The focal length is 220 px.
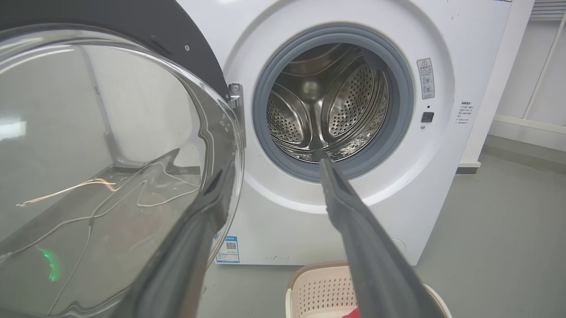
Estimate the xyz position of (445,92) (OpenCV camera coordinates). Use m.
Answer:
(0.339, -0.125, 0.437)

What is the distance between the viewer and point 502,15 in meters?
0.365

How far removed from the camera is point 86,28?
0.194 metres

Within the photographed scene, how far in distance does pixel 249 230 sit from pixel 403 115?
0.475 meters

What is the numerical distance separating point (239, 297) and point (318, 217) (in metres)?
0.312

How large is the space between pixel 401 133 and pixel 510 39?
96.3cm

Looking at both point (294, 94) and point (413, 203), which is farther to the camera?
point (294, 94)

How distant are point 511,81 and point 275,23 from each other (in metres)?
1.742

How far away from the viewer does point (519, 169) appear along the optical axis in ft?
3.918

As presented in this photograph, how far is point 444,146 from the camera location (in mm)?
470

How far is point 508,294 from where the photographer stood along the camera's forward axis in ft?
1.870

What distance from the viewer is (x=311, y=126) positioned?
0.882 metres

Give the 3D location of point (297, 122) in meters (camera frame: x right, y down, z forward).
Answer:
(0.065, -0.120, 0.866)

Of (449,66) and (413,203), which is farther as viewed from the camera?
(413,203)

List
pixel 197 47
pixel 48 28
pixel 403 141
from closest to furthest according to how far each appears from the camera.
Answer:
pixel 48 28
pixel 197 47
pixel 403 141

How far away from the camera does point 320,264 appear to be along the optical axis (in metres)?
0.509

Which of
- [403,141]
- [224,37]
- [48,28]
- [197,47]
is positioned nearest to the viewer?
[48,28]

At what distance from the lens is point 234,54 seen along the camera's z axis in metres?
0.420

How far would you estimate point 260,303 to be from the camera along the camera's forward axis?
22.55 inches

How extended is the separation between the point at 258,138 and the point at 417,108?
1.150 feet

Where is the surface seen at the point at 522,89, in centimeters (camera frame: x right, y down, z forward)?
(153.7, -40.4, 129.3)

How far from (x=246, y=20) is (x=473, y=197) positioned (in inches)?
47.99
